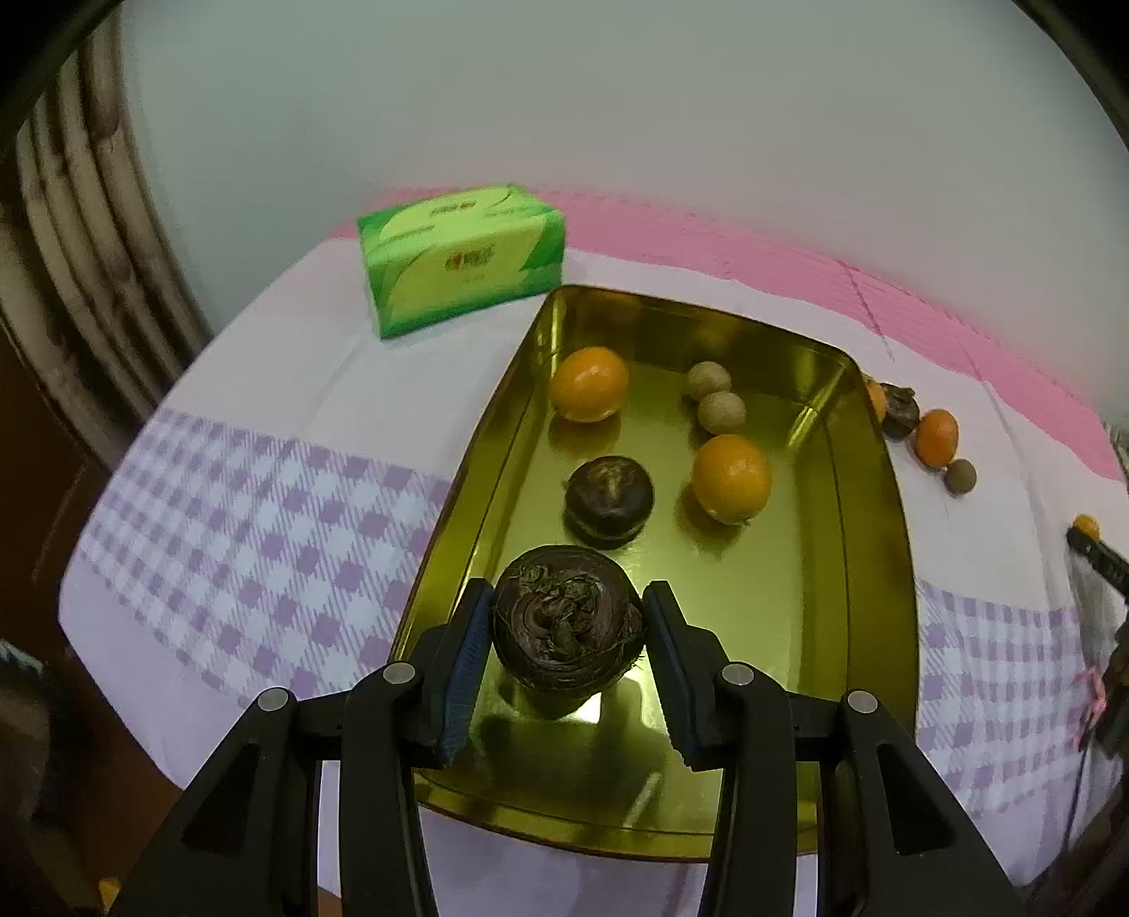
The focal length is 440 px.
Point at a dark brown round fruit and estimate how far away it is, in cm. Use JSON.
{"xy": [566, 622], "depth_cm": 9.9}
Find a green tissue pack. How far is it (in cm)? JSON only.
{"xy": [456, 252], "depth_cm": 23.4}
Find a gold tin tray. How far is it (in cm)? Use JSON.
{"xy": [805, 593], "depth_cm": 17.2}
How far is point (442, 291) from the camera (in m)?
0.250
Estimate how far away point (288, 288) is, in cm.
30.8
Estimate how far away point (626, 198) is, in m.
0.411
